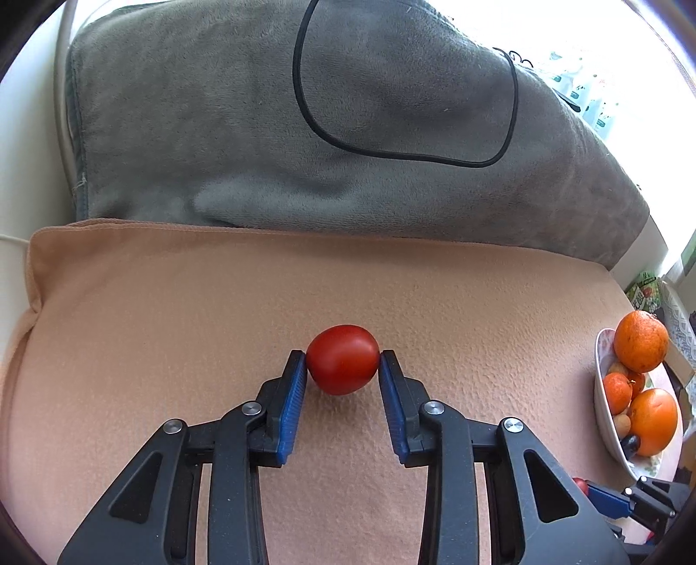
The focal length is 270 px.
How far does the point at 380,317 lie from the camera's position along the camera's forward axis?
170 mm

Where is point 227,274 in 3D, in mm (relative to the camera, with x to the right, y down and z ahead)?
(-77, -10, 166)

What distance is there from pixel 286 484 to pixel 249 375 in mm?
59

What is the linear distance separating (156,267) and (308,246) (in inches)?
4.54

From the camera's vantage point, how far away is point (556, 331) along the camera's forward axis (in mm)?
197

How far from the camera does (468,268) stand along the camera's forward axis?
0.732 feet

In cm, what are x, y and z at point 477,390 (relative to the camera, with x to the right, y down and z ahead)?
(8.5, 6.4, 14.5)

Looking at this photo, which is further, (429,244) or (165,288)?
(429,244)

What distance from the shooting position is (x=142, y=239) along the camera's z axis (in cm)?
15.2

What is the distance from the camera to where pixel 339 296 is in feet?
0.573

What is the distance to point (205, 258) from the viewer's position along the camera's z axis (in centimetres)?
16.9

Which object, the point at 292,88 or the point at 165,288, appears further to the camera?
the point at 165,288

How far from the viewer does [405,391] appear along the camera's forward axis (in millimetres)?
88

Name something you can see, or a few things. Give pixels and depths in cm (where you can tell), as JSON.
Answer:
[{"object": "large red tomato", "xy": [342, 359], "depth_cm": 10.8}, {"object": "black cable", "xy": [435, 159]}, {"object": "peach-coloured cloth", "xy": [174, 326], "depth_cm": 13.3}]

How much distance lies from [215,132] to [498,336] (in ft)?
0.818

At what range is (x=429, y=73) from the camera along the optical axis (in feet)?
0.384

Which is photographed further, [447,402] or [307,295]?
[307,295]
